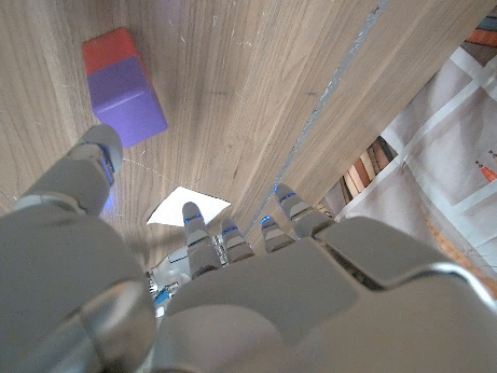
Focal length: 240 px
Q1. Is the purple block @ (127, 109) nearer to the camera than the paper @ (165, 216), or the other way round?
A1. The purple block sits closer.

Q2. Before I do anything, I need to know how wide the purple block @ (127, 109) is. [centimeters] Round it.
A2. 4 cm wide.

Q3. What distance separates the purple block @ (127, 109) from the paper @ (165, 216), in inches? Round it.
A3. ~12 in

